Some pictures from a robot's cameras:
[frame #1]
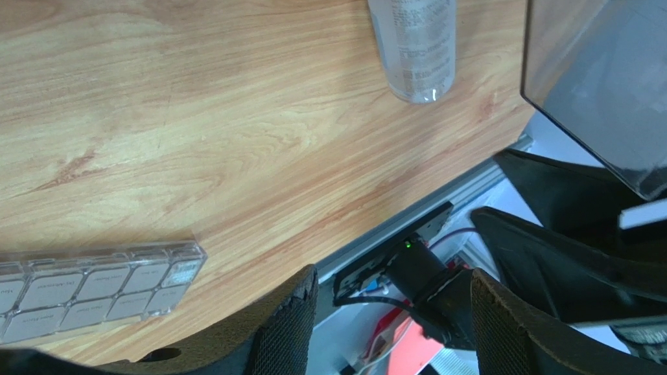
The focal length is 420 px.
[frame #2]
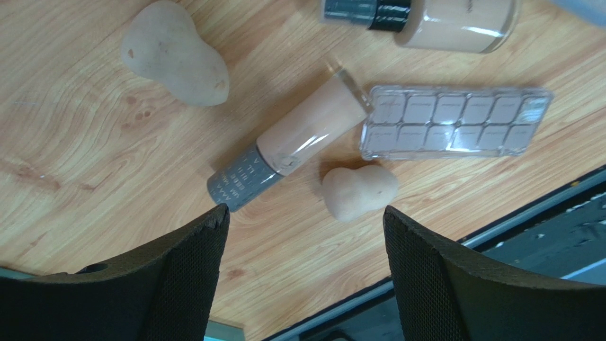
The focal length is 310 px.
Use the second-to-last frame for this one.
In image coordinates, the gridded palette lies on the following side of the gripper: left.
